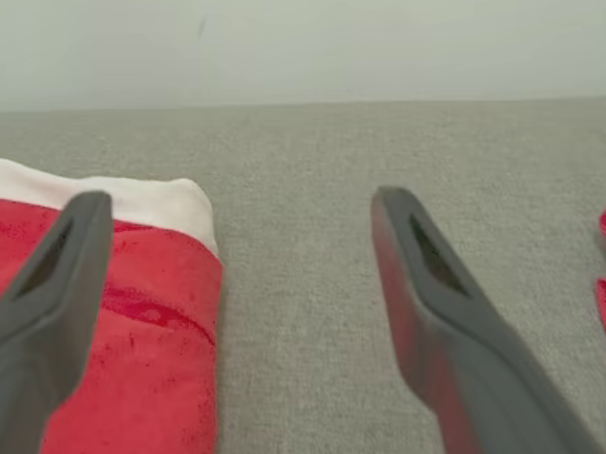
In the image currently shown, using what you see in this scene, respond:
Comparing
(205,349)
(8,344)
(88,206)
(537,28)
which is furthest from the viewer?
(537,28)

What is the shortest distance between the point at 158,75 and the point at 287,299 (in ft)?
1.291

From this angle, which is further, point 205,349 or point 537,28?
point 537,28

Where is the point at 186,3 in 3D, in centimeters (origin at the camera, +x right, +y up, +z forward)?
(-10.6, 20.2, 56.7)

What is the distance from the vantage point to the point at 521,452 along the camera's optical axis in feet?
0.227

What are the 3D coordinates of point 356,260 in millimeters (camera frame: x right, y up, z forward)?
(24, -15, 308)

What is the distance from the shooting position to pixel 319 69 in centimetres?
60.3

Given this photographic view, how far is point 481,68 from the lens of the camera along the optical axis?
1.947 ft

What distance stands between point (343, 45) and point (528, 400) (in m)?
0.545

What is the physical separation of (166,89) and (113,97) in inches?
2.24

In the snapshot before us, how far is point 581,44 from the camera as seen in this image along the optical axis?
1.886ft

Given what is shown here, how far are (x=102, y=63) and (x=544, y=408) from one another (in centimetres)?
60.7

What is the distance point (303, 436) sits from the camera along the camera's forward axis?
245 millimetres

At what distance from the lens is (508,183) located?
0.353 metres

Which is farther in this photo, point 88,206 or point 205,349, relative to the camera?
point 205,349

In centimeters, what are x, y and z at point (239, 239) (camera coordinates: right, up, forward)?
(-3.1, -0.6, 32.2)

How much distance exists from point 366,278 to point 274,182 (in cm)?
8.7

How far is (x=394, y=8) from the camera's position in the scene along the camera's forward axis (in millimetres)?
562

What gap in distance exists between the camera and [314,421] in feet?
0.815

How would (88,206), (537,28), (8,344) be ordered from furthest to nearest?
1. (537,28)
2. (88,206)
3. (8,344)

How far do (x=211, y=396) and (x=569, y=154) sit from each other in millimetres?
250

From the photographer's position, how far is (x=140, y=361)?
229 millimetres
